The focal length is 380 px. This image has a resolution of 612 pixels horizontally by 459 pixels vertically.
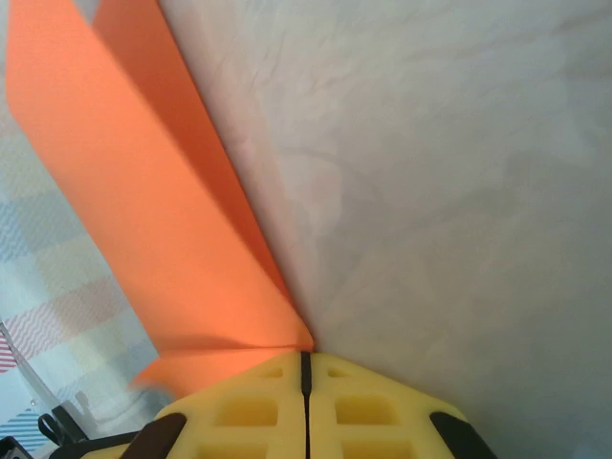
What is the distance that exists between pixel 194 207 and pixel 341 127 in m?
0.051

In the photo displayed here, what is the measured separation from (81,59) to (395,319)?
10.8 centimetres

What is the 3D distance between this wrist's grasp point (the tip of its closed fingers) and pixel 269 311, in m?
0.018

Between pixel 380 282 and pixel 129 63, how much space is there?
0.081 metres

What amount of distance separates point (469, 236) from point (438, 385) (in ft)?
0.105

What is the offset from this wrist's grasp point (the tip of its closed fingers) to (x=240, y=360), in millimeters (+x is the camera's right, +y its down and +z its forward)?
(-20, 5, 23)

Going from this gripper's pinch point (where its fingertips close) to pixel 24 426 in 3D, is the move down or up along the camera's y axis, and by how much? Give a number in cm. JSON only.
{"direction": "down", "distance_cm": 28.3}

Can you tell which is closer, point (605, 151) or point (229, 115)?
point (605, 151)

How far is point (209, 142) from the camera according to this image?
0.087 metres

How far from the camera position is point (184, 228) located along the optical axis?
0.107m

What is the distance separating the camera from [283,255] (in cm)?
8.6

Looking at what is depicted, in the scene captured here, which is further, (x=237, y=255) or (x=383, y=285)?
(x=237, y=255)

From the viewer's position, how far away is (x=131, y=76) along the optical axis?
0.094 meters

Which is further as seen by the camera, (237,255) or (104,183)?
(104,183)

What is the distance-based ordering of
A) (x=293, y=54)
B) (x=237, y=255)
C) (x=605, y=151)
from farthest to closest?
1. (x=237, y=255)
2. (x=293, y=54)
3. (x=605, y=151)

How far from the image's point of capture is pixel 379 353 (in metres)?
0.078

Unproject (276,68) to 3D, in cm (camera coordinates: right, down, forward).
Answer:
(-0.5, -3.0, 6.9)

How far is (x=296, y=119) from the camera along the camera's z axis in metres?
0.070

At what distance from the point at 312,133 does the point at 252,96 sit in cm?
1.6

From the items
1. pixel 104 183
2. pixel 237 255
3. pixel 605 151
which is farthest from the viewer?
pixel 104 183

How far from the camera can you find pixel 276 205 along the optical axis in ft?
0.268

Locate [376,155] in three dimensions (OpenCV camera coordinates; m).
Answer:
(0.012, -0.013, 0.062)

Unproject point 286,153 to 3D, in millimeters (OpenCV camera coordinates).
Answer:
(-3, -15, 75)

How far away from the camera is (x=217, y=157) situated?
87 millimetres

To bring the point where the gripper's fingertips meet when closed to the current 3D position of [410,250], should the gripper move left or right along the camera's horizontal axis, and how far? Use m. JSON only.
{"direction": "right", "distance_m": 0.017}

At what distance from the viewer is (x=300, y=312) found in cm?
9.0
